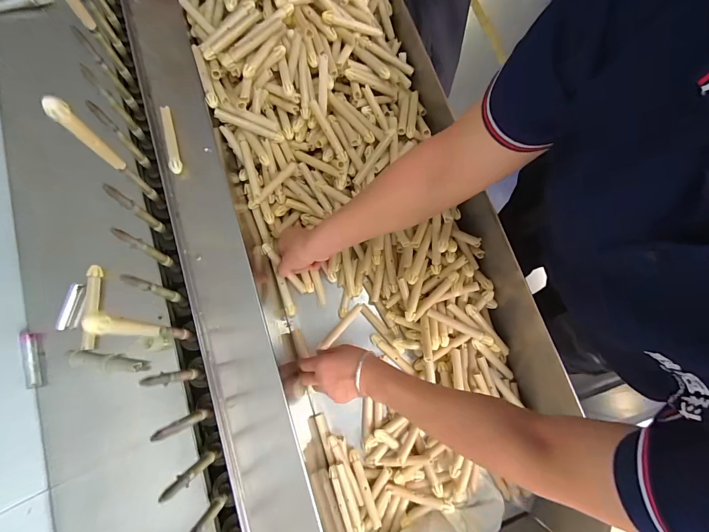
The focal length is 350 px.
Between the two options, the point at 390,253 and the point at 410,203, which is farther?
the point at 390,253

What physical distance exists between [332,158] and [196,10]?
1.060 ft

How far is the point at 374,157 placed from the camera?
59.2 centimetres

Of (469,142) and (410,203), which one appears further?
(410,203)

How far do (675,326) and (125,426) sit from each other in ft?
2.514

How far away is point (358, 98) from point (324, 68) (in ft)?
0.255

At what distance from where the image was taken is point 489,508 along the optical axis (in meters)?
0.557

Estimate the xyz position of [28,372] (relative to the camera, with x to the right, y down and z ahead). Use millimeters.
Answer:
(-411, 134, 443)

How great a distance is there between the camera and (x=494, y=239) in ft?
1.936

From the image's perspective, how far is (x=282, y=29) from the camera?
0.556 metres

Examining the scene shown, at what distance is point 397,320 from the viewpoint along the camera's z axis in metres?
0.617

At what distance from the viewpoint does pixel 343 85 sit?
63.3cm

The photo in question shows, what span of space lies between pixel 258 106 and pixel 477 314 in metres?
0.499

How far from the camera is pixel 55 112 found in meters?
0.309

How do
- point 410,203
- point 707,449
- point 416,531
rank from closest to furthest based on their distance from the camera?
point 707,449
point 410,203
point 416,531

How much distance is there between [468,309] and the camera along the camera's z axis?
0.594m

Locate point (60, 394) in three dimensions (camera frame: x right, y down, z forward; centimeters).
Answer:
(-49.4, 21.7, 59.2)

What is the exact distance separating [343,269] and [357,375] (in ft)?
0.753

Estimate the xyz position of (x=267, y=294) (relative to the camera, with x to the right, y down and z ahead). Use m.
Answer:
(-0.156, 0.051, 0.630)

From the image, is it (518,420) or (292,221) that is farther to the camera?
(292,221)

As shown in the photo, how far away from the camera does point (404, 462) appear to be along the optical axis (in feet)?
1.807

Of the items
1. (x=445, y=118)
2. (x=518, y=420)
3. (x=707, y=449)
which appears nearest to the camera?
(x=707, y=449)

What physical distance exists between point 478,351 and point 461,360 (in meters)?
0.033
